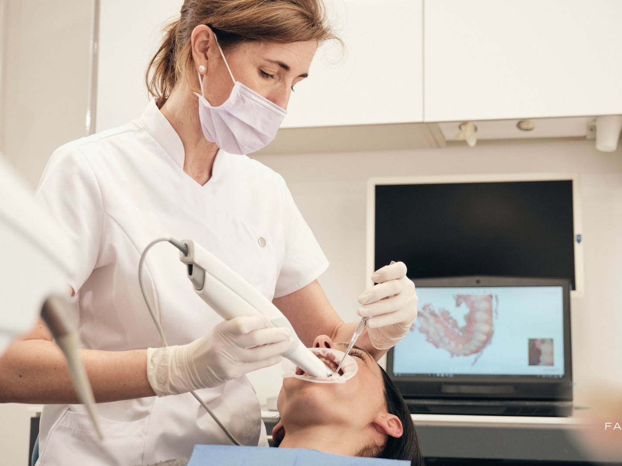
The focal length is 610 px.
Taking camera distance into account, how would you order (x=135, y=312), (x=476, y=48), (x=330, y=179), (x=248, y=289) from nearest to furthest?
(x=248, y=289) → (x=135, y=312) → (x=476, y=48) → (x=330, y=179)

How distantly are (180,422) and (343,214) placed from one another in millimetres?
1484

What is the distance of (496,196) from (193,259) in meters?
1.65

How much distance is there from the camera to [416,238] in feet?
7.60

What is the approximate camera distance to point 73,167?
111cm

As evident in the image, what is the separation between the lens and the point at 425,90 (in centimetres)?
207

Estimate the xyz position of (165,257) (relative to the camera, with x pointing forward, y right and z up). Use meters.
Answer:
(1.16, -0.27, -0.05)

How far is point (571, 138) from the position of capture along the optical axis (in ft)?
7.54

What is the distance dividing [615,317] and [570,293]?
24 cm

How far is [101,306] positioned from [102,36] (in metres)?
1.56

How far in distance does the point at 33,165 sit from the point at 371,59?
1.58 metres

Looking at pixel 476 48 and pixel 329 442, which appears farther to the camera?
pixel 476 48

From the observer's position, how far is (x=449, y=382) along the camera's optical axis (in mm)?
2043

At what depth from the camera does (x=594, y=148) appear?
7.50 feet

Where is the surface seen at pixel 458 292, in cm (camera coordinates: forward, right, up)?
(214, 52, -21)

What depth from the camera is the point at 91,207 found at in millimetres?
1110

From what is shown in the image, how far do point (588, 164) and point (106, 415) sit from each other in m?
1.93

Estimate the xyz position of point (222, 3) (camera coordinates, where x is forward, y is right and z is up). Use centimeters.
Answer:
(121, -17, 45)

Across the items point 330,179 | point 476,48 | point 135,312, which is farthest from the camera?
point 330,179

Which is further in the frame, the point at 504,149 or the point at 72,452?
the point at 504,149

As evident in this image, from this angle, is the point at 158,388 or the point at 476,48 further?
the point at 476,48

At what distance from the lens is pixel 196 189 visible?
1256 millimetres

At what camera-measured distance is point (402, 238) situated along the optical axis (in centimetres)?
233
